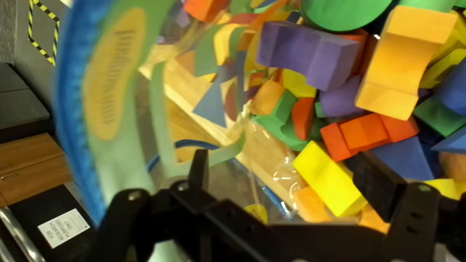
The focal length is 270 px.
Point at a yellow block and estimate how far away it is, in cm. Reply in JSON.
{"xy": [329, 180], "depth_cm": 27.4}
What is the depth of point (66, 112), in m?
0.150
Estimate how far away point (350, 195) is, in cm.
25.6
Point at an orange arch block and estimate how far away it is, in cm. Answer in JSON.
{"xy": [406, 62], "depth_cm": 20.2}
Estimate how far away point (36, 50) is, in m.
2.717
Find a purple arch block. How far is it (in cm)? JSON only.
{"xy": [309, 54], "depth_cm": 23.2}
